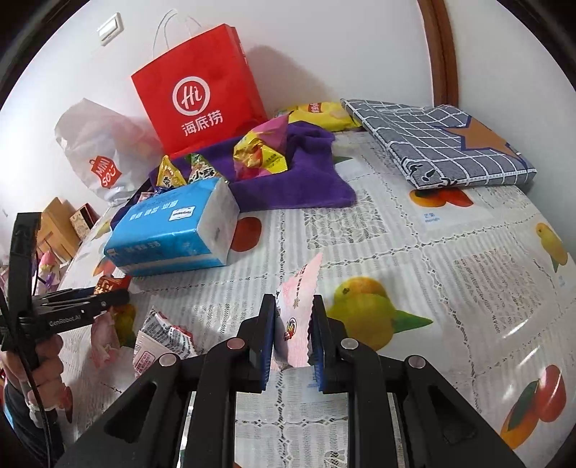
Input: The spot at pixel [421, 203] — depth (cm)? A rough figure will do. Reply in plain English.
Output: The camera sees the spot at pixel [421, 203] at a depth of 20 cm.
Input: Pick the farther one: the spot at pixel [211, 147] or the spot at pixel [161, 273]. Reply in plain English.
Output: Of the spot at pixel [211, 147] and the spot at pixel [161, 273], the more remote from the camera is the spot at pixel [211, 147].
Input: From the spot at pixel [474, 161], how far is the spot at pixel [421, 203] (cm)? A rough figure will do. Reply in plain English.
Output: The estimated distance from the spot at pixel [421, 203] to the spot at pixel [474, 161] is 12 cm.
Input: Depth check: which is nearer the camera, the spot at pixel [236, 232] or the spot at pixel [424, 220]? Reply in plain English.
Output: Depth-wise, of the spot at pixel [236, 232] and the spot at pixel [424, 220], the nearer is the spot at pixel [424, 220].
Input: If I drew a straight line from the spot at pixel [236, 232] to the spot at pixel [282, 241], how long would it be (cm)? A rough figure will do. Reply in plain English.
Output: In the real scene, the spot at pixel [236, 232] and the spot at pixel [282, 241] are separated by 6 cm, point to point.
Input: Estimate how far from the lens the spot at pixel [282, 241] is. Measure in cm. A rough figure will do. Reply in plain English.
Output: The spot at pixel [282, 241] is at a depth of 21 cm.
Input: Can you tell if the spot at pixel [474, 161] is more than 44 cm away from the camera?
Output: no
